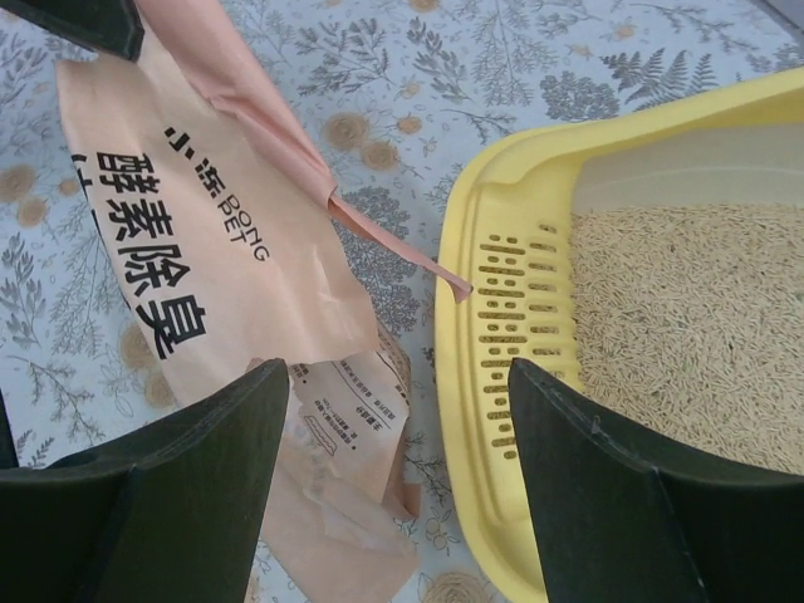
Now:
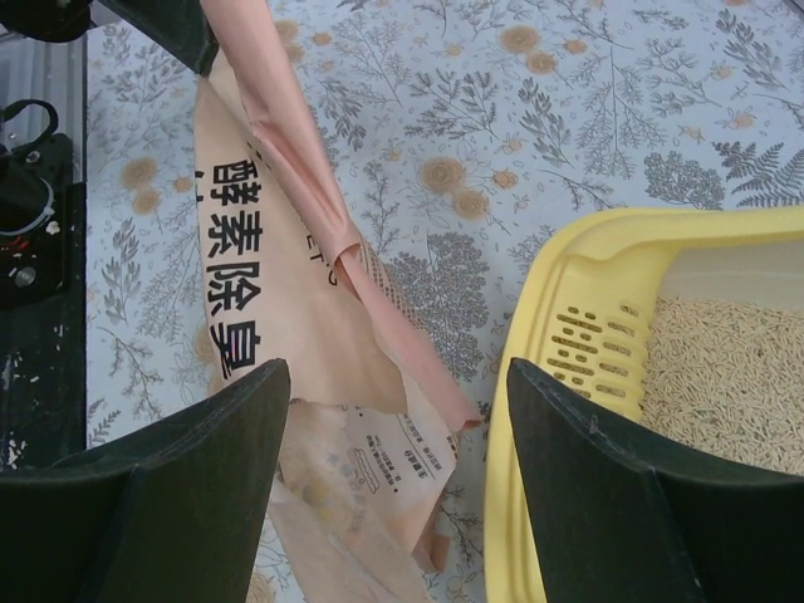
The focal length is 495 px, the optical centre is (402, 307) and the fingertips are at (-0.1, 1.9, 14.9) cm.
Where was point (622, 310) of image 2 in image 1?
[541, 229]
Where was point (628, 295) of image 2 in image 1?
[544, 214]
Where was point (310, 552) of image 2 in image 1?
[284, 518]
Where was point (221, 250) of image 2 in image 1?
[131, 234]
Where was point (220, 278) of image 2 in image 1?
[138, 259]
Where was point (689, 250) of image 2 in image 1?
[593, 160]
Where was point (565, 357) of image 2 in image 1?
[495, 284]
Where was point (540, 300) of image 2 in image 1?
[462, 234]
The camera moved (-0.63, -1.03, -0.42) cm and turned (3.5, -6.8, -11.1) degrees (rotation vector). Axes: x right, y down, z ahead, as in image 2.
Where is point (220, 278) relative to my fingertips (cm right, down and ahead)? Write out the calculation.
Same point in image 1: (138, 259)
Lens distortion: small
Corrected for the turn = (138, 259) rotated by (-3.5, 6.8, 11.1) degrees = (221, 249)
Parallax in y = 249 - 278 = -29 px
Pixels from centre = 249 - 307 = -58 px
Depth = (focal length * move down - pixels from centre * move ahead) / parallax = (495 * (-1.03) - (-58) * (-0.42)) / (-29) = (-509.85 - 24.36) / (-29) = -534.21 / (-29) = 18.4 cm
Right of the camera = (x - centre x) * depth / focal length = (220 - 402) * 18.4 / 495 = -6.8 cm
Down from the camera = (y - centre y) * depth / focal length = (278 - 307) * 18.4 / 495 = -1.1 cm
From the fingertips = (right, down, depth) - fingertips = (-6.8, -1.1, 18.4) - (-0.1, 1.9, 14.9) = (-6.7, -3.0, 3.5) cm
Would the fingertips close on that exact spot? no
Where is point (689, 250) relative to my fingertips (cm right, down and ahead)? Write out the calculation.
Same point in image 1: (593, 160)
Lens distortion: small
Corrected for the turn = (593, 160) rotated by (-3.5, 6.8, 11.1) degrees = (684, 231)
Parallax in y = 231 - 250 = -19 px
Pixels from centre = 231 - 307 = -76 px
Depth = (focal length * move down - pixels from centre * move ahead) / parallax = (495 * (-1.03) - (-76) * (-0.42)) / (-19) = (-509.85 - 31.92) / (-19) = -541.77 / (-19) = 28.5 cm
Right of the camera ≈ 16.7 cm
Down from the camera ≈ -3.3 cm
From the fingertips = (right, down, depth) - fingertips = (16.7, -3.3, 28.5) - (-0.1, 1.9, 14.9) = (16.8, -5.2, 13.6) cm
Would the fingertips close on that exact spot? no
